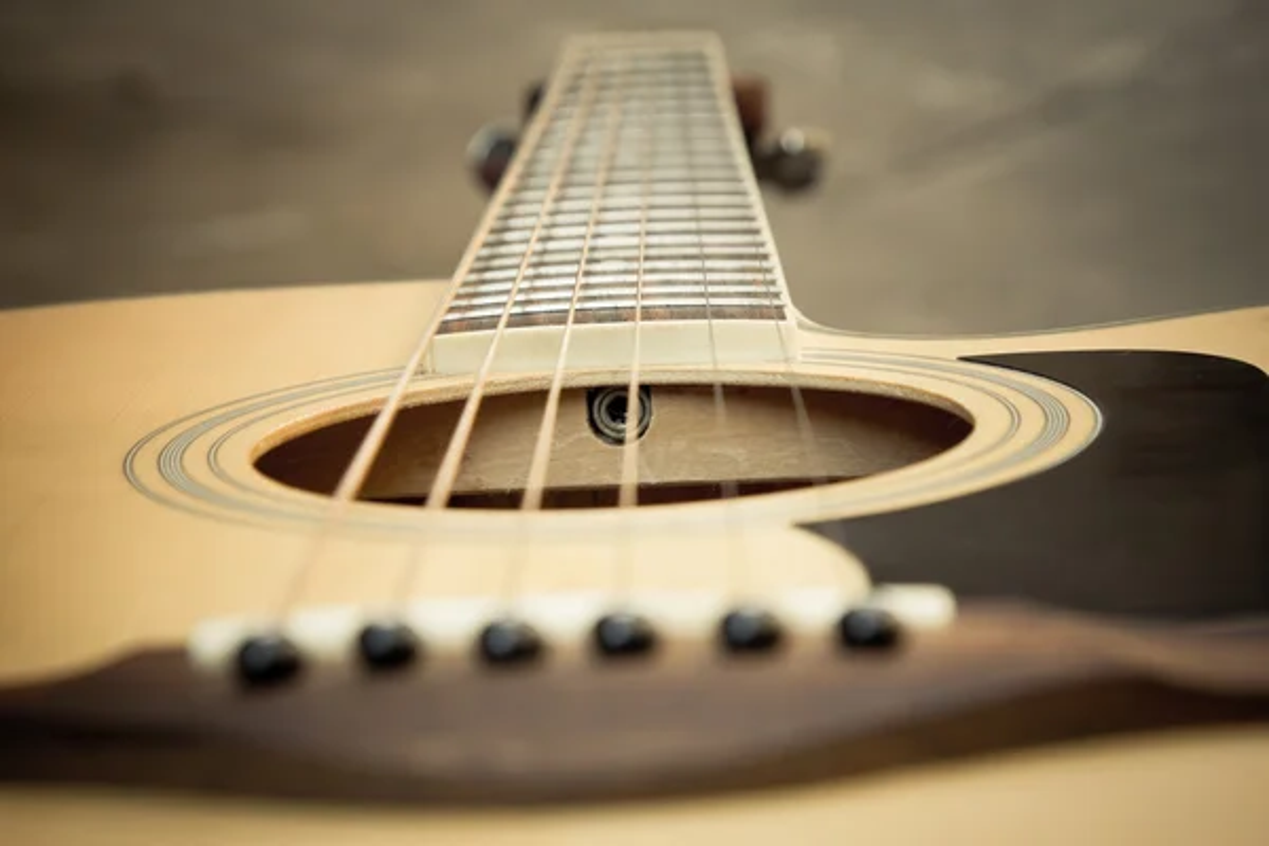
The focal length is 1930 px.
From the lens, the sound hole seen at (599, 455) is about 27.1 centimetres away.
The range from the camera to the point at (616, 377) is 26.4 centimetres.
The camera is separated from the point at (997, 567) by 18.6 centimetres.
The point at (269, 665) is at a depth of 16.6 centimetres.
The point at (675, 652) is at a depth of 16.8 centimetres.
